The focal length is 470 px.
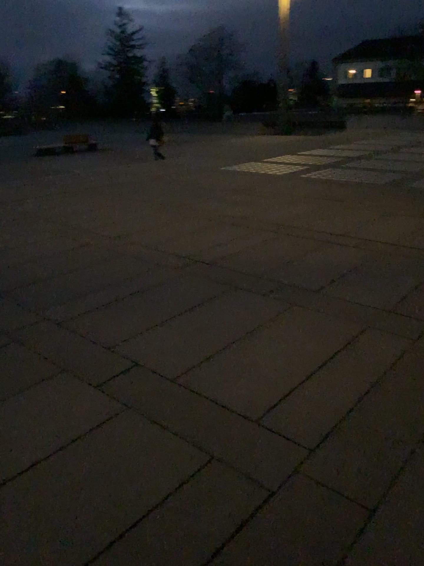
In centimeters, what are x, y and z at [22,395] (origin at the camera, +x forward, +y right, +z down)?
(323, -130, 82)

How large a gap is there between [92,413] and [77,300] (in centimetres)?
192

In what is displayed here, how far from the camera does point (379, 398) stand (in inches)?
123

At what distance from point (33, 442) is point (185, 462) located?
3.05 ft

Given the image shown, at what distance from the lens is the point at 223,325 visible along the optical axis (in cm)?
420

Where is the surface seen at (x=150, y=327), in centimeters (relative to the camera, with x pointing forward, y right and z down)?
(419, -54, 45)

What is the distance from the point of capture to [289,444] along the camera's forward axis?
2.73 meters

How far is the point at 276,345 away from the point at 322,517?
5.59 ft

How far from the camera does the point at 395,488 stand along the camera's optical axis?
7.85ft

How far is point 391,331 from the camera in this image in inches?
158

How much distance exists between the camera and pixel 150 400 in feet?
10.4

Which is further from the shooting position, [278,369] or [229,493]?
[278,369]

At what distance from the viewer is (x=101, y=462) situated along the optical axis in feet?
8.61

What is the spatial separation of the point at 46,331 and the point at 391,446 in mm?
2922

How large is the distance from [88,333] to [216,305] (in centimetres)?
125

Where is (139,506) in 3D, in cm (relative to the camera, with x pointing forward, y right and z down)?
(233, -36, 114)

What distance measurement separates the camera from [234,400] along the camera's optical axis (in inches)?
124

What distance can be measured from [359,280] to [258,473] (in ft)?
9.76

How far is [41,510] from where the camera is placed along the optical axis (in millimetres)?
2322
